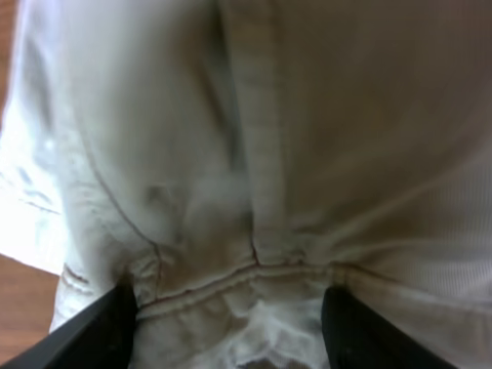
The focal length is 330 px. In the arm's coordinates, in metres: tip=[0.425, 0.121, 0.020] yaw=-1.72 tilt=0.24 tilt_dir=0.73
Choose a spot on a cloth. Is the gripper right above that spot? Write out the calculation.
Cloth: at (262, 150)
Spot straight below the gripper: (240, 266)
Offset right in the picture ~ 0.006 m
Offset up in the picture ~ 0.039 m
Picture right, in the arm's axes = (cos(yaw), sin(yaw)) = (cos(-1.72), sin(-1.72)) = (-0.149, -0.989)
Picture up, in the arm's axes = (-sin(yaw), cos(yaw)) = (0.989, -0.149)
Move = offset right * picture right + offset up * picture up = 0.006 * (-0.149, -0.989) + 0.039 * (0.989, -0.149) = (0.038, -0.012) m
Goal = tip + move = (0.425, 0.121) + (0.038, -0.012) = (0.463, 0.109) m
Length of the move = sqrt(0.038**2 + (-0.012)**2) = 0.040 m
Lined up (within 0.02 m)? 0.040 >= 0.02, so no
